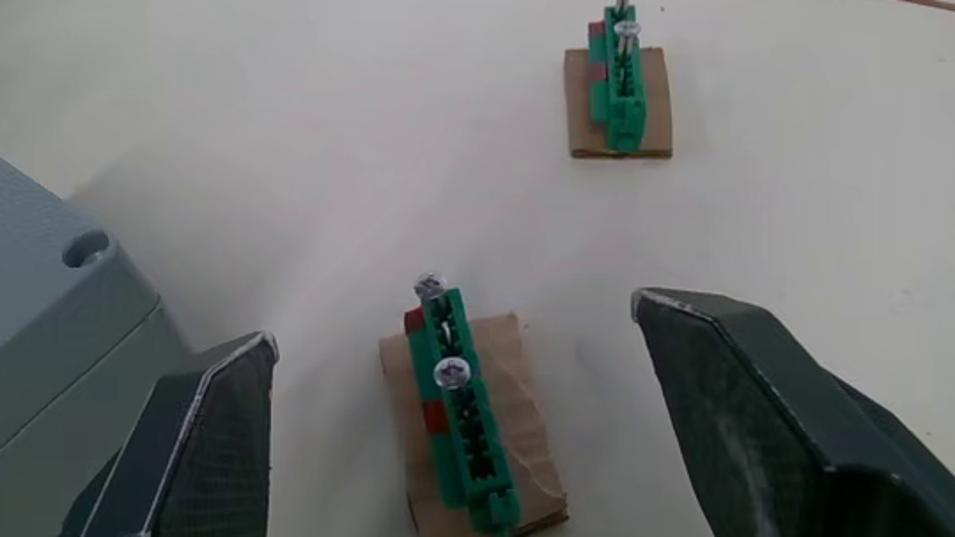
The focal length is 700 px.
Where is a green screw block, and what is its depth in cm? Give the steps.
Pixel: (475, 479)
Opposite edges: (424, 302), (491, 535)
Size in pixels = √((491 − 424)² + (535 − 302)²) = 242 px
True size ≈ 4.4 cm
Depth = focal length × true size ÷ size in pixels = 700 × 4.4 ÷ 242 = 12.7 cm
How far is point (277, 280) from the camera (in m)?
0.17
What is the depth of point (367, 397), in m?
0.14
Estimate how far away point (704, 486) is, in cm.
8.5
